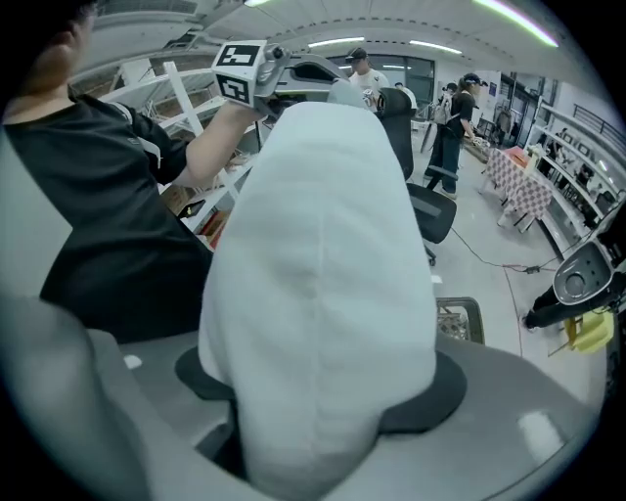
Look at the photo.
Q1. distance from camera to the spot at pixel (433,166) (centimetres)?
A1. 87.7 cm.

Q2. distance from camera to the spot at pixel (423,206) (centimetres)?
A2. 65.1 cm.

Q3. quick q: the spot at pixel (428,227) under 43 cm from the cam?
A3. No.

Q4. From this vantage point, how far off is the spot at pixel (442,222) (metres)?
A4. 0.772 m.

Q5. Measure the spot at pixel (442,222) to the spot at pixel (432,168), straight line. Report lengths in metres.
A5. 0.463 m.

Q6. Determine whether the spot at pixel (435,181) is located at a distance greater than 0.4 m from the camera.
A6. Yes.

